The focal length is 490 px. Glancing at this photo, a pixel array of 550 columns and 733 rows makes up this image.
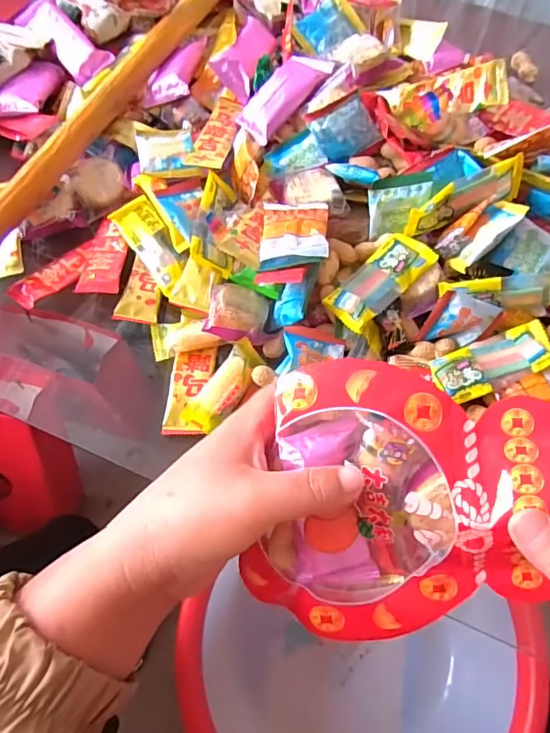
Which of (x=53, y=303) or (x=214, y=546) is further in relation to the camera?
(x=53, y=303)

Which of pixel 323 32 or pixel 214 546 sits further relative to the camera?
pixel 323 32

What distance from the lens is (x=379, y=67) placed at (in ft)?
1.39

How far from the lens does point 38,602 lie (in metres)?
0.23

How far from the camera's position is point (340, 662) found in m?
0.58

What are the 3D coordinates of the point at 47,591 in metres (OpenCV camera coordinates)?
(-0.106, 0.105, 0.231)

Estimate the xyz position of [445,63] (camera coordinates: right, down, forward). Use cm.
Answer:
(15.0, -26.6, 43.4)

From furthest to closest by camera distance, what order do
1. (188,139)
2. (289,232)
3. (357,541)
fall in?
(188,139) → (289,232) → (357,541)

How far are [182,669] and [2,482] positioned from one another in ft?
1.28

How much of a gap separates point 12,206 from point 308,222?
0.23m

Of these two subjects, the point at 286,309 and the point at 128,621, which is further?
the point at 286,309

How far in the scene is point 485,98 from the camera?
1.274 ft

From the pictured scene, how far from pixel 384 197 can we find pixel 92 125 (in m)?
0.25

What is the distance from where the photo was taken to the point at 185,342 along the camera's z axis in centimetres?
37.0

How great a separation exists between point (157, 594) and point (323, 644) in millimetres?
421

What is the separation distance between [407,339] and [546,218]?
15.1 cm

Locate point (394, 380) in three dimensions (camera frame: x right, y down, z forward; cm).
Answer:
(6.1, 0.7, 25.3)

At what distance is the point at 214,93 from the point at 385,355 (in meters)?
0.30

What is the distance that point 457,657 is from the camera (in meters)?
0.58

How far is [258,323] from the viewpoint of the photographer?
362 mm

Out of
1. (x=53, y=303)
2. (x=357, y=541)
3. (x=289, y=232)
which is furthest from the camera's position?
(x=53, y=303)

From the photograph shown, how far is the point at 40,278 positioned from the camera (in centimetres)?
38.8

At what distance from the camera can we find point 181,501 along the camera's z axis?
23.2 centimetres
